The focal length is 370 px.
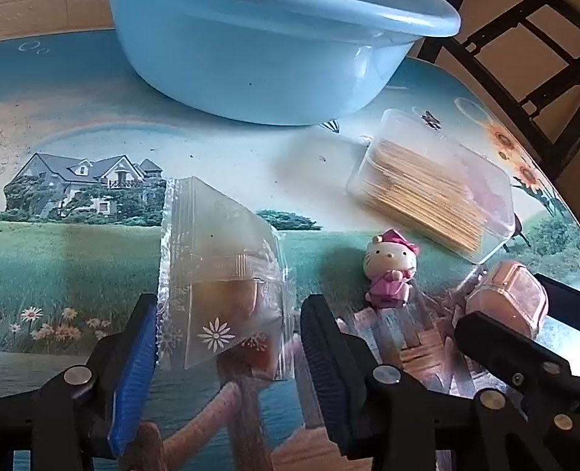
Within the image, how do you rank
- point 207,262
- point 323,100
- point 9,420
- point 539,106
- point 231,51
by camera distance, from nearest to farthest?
point 9,420, point 207,262, point 231,51, point 323,100, point 539,106

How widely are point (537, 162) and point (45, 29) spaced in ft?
3.018

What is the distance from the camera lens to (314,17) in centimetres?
13.0

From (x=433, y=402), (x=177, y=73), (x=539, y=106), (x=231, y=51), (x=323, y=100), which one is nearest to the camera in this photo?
(x=433, y=402)

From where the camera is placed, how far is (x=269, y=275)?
0.121 m

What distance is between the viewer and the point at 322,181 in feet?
0.650

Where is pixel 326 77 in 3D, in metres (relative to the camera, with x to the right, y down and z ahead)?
(0.020, -0.078, 0.176)

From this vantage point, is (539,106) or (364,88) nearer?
(364,88)

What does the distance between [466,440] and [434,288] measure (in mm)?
110

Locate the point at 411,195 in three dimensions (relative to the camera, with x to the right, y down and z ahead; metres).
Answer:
(0.068, -0.021, 0.200)

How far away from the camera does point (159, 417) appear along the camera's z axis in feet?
0.352

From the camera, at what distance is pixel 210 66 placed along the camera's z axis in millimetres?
164

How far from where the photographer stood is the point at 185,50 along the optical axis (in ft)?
0.518

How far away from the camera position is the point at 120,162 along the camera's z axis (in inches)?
6.69

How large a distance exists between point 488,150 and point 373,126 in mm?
120

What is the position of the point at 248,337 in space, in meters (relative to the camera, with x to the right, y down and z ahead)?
(-0.013, 0.034, 0.118)

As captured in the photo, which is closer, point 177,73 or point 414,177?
point 177,73

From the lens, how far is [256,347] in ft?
0.417

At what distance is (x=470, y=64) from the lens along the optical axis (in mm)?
585

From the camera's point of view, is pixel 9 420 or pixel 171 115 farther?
pixel 171 115

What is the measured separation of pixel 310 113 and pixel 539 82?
0.530 m

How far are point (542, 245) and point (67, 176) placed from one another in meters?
0.301
